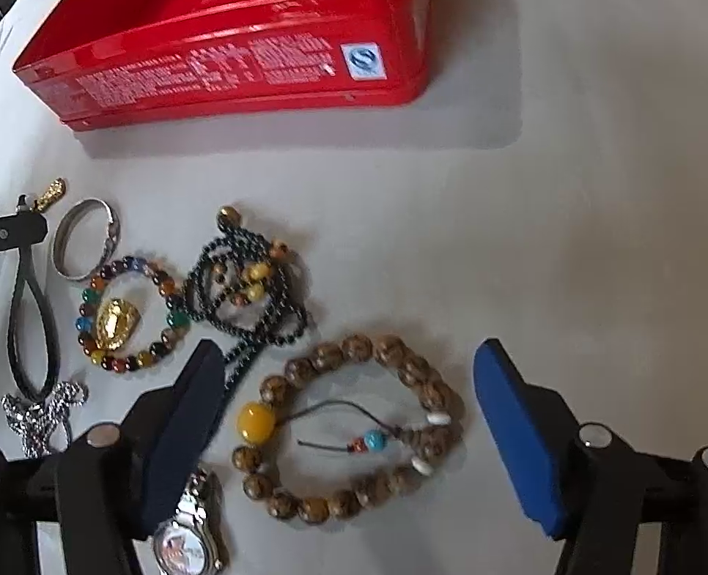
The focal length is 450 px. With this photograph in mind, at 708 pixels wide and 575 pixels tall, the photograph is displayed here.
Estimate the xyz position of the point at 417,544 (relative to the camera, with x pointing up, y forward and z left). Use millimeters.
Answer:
(-92, 139, -22)

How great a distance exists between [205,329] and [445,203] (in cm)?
11.4

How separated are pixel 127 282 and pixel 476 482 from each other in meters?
0.181

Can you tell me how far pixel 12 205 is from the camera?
0.823 ft

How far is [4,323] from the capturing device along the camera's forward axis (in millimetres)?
218

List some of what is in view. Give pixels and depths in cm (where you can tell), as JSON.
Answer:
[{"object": "multicolour bead bracelet", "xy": [127, 312]}, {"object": "silver bangle", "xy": [83, 236]}, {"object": "brown wooden bead bracelet", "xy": [347, 429]}, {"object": "black bead necklace", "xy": [244, 290]}, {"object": "wristwatch", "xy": [190, 554], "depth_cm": 14.8}, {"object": "silver chain", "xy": [43, 415]}]

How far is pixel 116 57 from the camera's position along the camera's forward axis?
181 millimetres

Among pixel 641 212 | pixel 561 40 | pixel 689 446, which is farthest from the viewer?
pixel 561 40

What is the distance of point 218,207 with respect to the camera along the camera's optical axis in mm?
203

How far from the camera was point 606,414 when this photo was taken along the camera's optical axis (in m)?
0.138

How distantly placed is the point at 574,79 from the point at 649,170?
2.31 inches

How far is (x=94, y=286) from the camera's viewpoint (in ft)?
0.670

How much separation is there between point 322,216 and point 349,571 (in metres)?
0.143

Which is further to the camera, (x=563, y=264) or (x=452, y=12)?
(x=452, y=12)

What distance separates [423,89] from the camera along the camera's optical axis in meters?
0.195

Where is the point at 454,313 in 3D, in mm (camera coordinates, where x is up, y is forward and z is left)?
(-10, 163, -37)

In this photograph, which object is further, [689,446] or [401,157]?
[401,157]

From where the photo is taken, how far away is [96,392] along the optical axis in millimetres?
188
